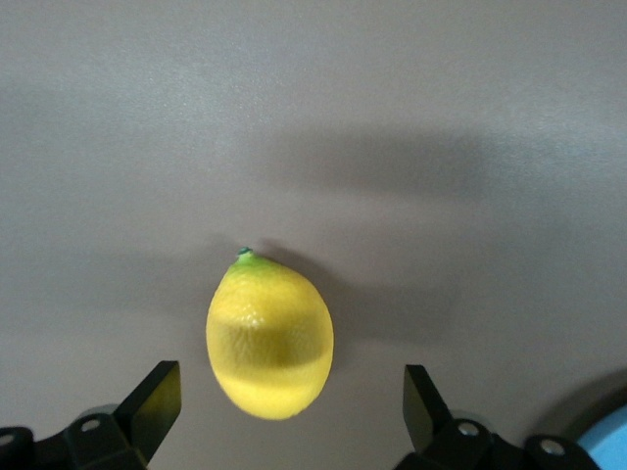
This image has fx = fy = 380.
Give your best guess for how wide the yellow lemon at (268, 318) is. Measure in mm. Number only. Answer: 67
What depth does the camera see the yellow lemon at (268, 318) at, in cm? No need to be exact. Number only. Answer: 17
